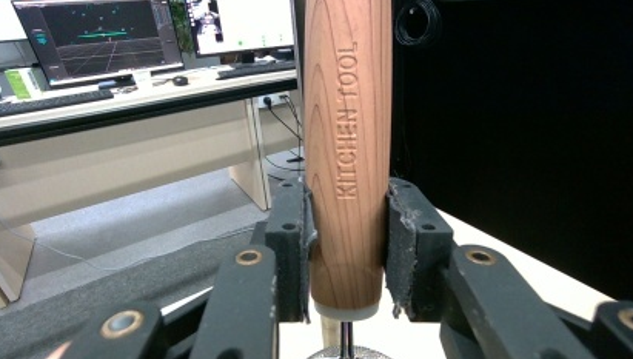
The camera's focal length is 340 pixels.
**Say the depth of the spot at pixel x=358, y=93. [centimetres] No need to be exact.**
9

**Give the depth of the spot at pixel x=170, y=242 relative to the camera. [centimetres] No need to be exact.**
172

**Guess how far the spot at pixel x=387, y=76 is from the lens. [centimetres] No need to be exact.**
9

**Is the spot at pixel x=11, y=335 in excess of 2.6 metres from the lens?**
no

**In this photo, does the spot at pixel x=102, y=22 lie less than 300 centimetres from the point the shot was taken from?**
yes

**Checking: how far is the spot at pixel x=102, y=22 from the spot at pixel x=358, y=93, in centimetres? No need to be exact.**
190

